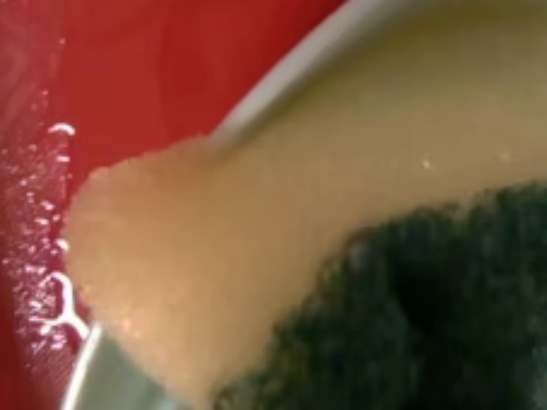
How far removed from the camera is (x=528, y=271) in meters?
0.07

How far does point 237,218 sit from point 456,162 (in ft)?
0.07

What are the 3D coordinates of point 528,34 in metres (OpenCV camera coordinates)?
(0.025, -0.017, 0.073)

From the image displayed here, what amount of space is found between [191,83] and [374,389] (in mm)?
36

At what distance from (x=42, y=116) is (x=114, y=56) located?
1.1cm

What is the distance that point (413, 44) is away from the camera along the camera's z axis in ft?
0.25

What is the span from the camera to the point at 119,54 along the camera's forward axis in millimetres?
83

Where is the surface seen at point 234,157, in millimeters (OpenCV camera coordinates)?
(-3, -5, 80)

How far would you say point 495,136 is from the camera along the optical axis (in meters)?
0.07

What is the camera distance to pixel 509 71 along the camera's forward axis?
7.2 centimetres

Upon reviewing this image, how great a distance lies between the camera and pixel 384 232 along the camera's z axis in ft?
0.24

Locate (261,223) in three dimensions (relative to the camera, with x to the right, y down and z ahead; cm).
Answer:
(-0.1, 0.2, 7.7)

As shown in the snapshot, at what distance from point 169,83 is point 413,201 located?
29 mm

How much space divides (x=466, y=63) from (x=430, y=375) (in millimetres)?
30

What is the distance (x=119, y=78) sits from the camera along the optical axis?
0.09 m

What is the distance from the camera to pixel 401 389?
0.08 m

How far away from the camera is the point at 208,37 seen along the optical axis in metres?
0.08
